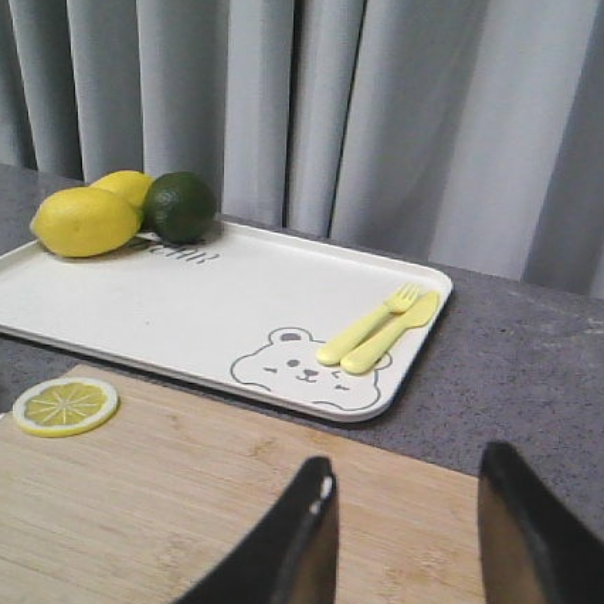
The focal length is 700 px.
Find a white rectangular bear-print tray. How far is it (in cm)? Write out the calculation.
Pixel: (230, 312)
Edges: (6, 254), (417, 352)
Size in pixels = √((417 − 6)² + (352 − 254)²) = 423 px
Real size ≈ 37.1 cm
Depth = focal length × real size / size in pixels = 700 × 37.1 / 423 = 61.4 cm
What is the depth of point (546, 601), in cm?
7.0
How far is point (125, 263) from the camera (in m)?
0.650
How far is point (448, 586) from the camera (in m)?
0.350
